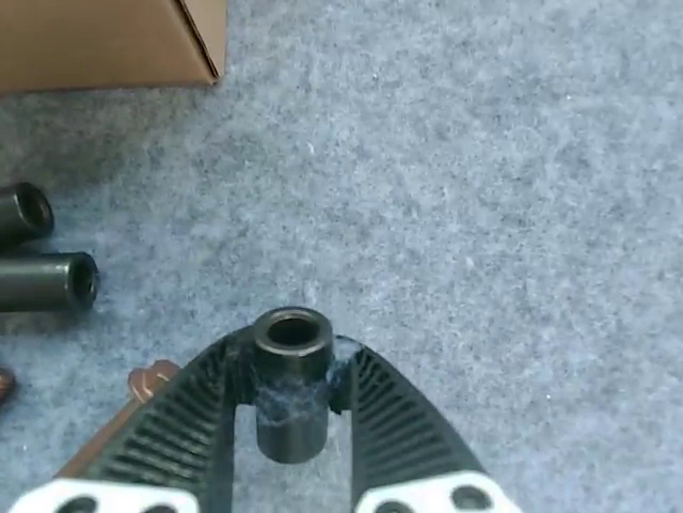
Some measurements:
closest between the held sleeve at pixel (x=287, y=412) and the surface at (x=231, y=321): the held sleeve at pixel (x=287, y=412)
